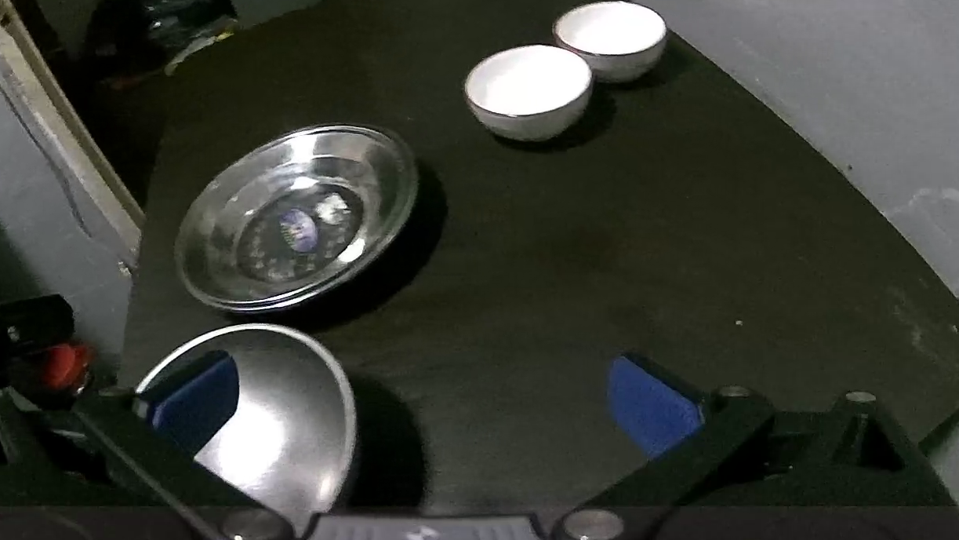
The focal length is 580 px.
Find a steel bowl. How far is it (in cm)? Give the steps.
Pixel: (309, 207)
Opposite edges: (180, 276), (414, 159)
Size in the image = √((414 - 180)² + (276 - 159)²) = 262 px
True size ≈ 16.6 cm
Depth = focal length × true size / size in the image = 580 × 16.6 / 262 = 36.7 cm
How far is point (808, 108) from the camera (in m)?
0.321
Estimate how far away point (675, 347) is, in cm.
25.9
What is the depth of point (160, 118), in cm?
188.6
